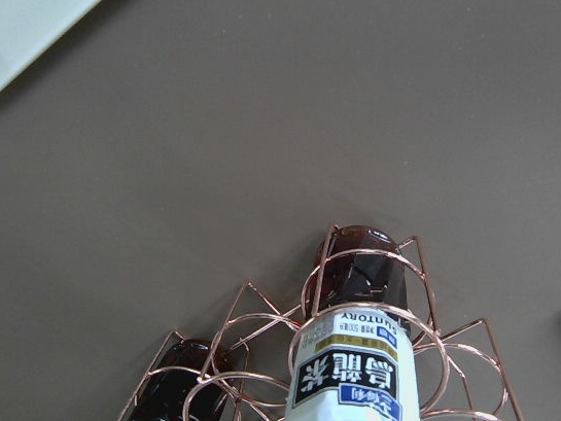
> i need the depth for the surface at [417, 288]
Estimated at 14.7 in.
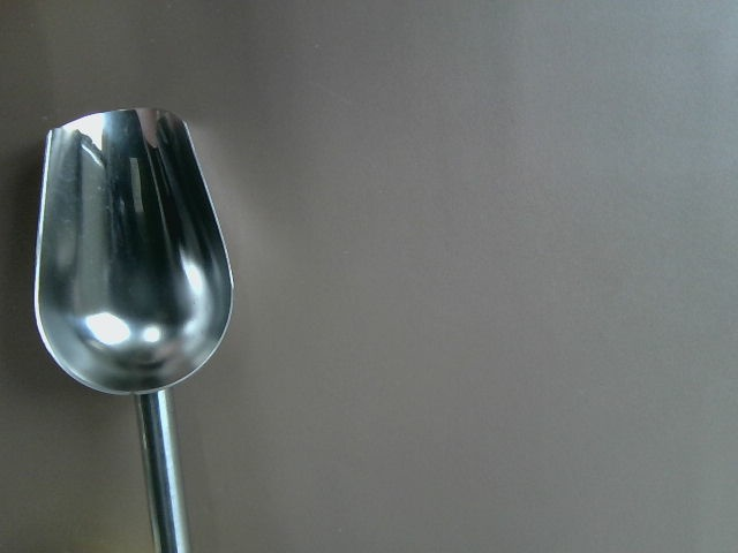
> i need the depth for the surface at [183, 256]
Estimated at 11.0 in.
